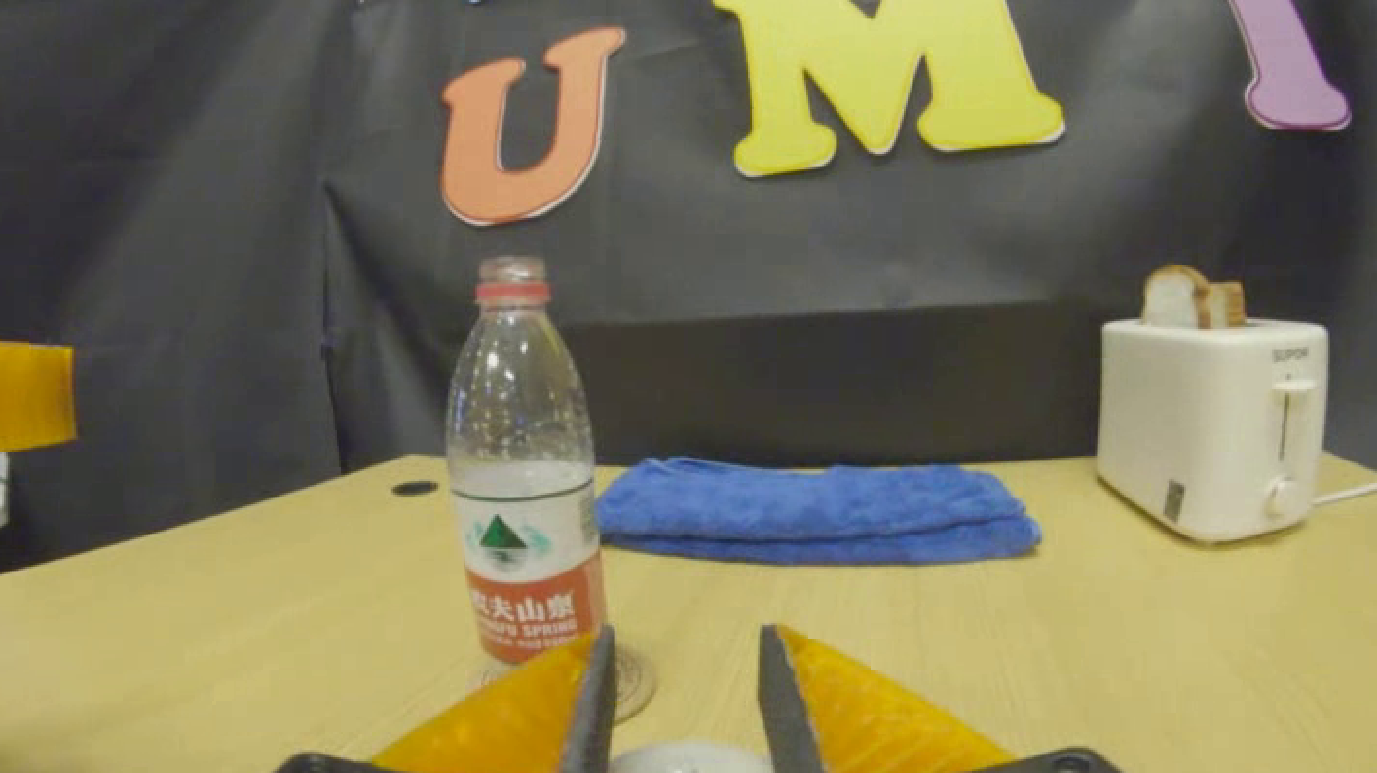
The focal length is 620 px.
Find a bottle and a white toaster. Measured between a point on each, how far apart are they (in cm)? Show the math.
Bottle: at (522, 446), depth ~ 24.9 cm
White toaster: at (1206, 388), depth ~ 30.5 cm
Offset in the image plane ~ 40.5 cm
Depth offset = 30.5 - 24.9 = 5.6 cm
Distance = sqrt(offset in the image plane**2 + depth offset**2) = sqrt(40.5**2 + 5.6**2) = 40.9 cm
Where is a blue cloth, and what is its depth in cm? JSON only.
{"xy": [713, 511], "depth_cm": 46.4}
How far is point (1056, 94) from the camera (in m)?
0.48
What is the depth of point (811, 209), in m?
0.61
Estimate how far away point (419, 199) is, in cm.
81.4
